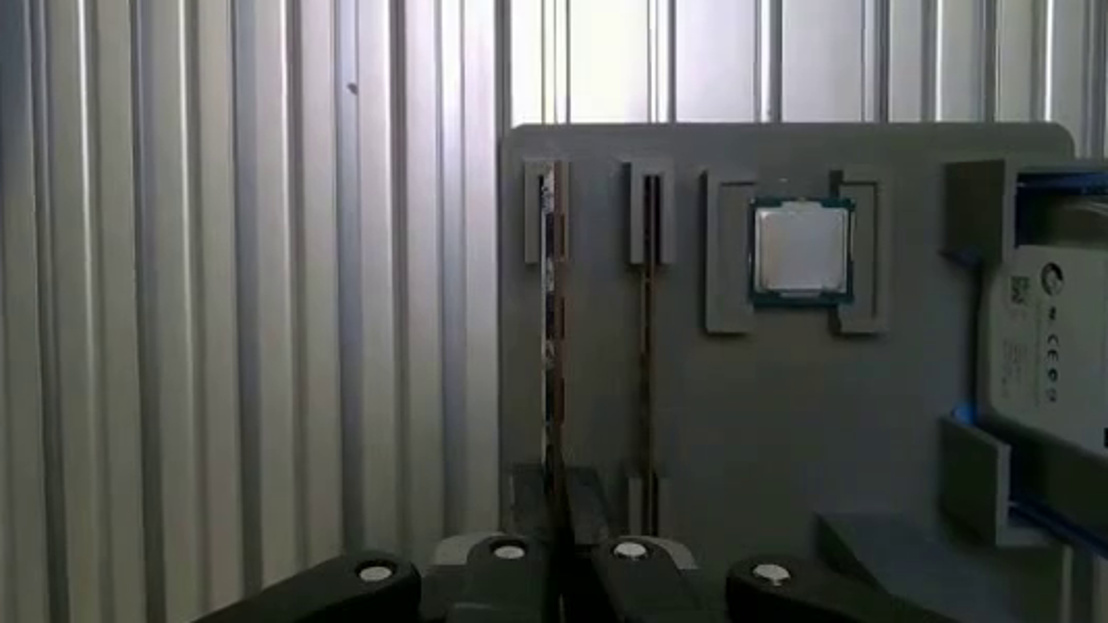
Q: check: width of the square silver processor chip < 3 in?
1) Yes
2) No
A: 1
